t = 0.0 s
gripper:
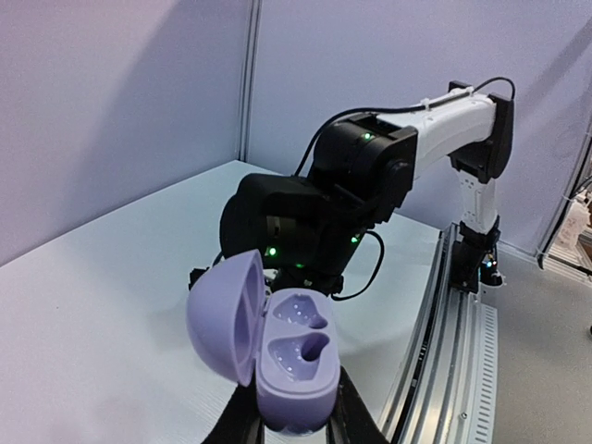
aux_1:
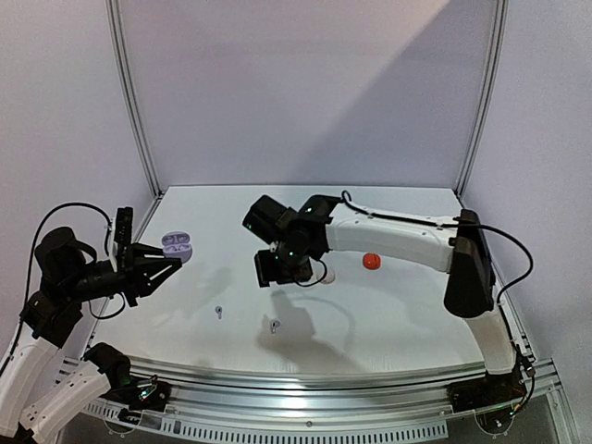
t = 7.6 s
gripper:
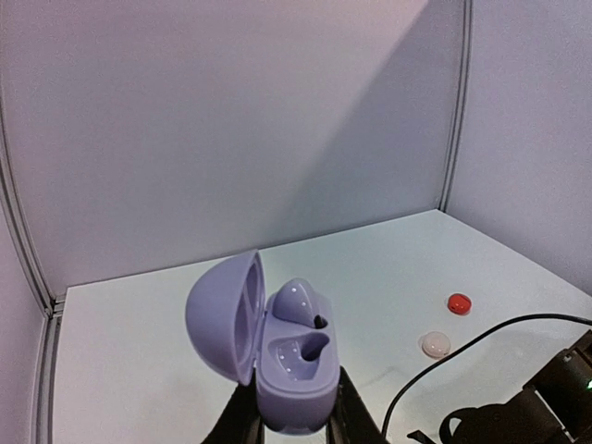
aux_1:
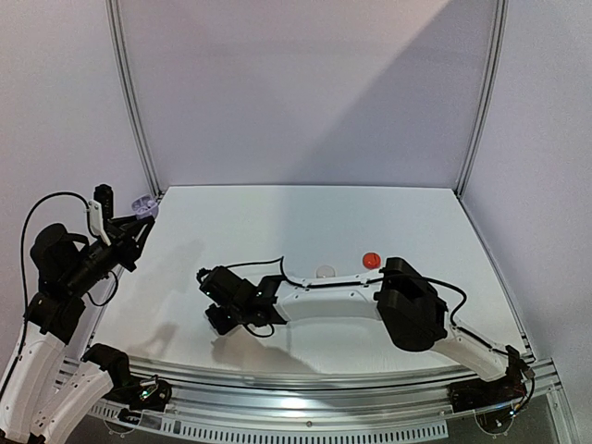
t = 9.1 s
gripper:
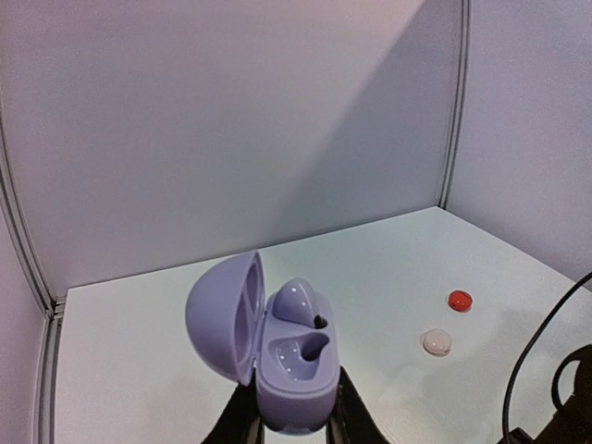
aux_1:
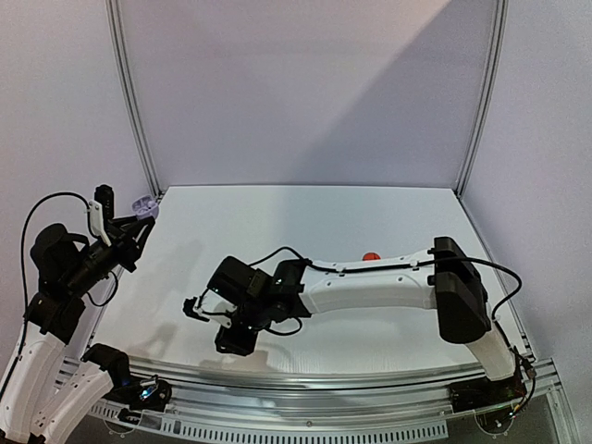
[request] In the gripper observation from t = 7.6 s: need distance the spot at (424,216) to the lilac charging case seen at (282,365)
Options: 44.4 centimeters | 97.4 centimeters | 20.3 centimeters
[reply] 97.4 centimeters
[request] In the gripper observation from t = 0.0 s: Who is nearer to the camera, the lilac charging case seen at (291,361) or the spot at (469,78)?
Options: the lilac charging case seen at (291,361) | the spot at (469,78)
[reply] the lilac charging case seen at (291,361)
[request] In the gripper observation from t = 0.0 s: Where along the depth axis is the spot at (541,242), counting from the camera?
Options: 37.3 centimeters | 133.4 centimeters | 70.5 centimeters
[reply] 70.5 centimeters
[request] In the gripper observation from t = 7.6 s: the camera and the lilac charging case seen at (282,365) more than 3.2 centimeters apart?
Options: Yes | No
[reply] Yes
